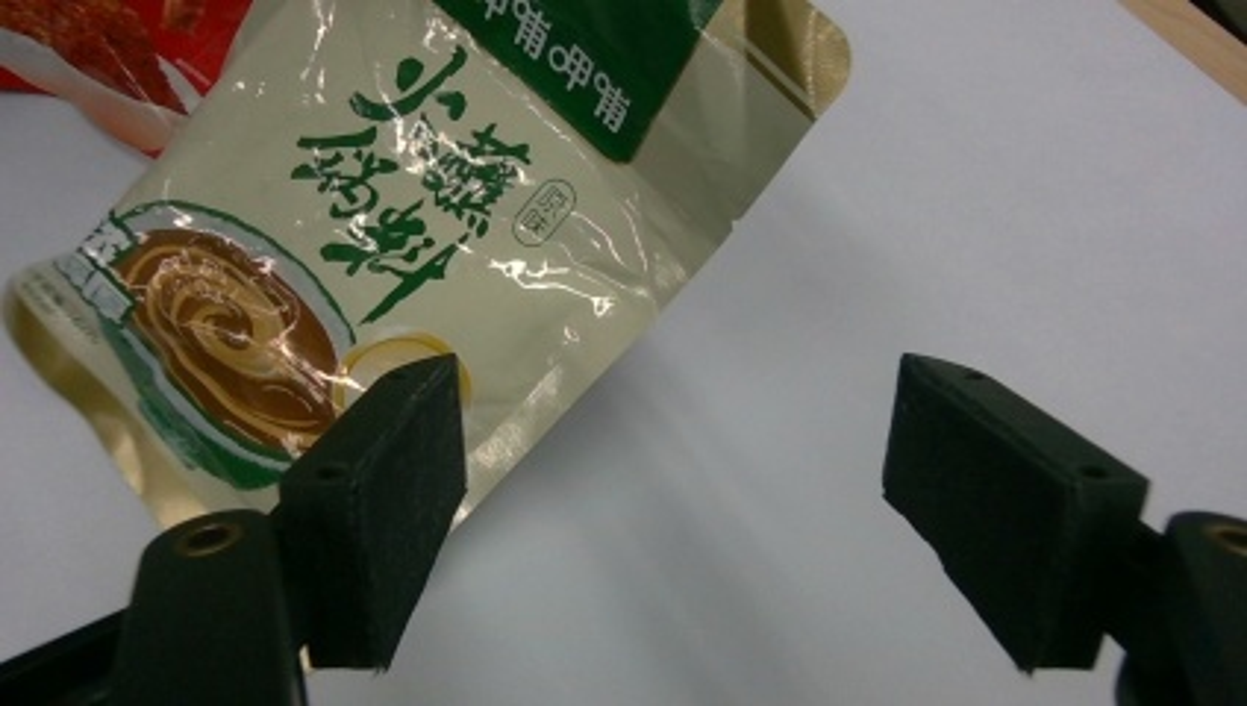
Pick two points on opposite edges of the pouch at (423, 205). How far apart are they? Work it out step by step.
Real size ≈ 11.6 cm
Edge pixels: (244, 43), (603, 369)
Apparent size = √((603 − 244)² + (369 − 43)²) = 485 px
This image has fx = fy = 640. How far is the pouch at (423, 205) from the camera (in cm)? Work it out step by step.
Distance = focal length × real size ÷ apparent size = 640 × 11.6 ÷ 485 = 15.3 cm
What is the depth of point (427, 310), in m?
0.145
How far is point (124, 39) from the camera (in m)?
0.173
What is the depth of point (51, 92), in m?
0.188
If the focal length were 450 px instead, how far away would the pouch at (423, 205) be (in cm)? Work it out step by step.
Distance = focal length × real size ÷ apparent size = 450 × 11.6 ÷ 485 = 10.8 cm
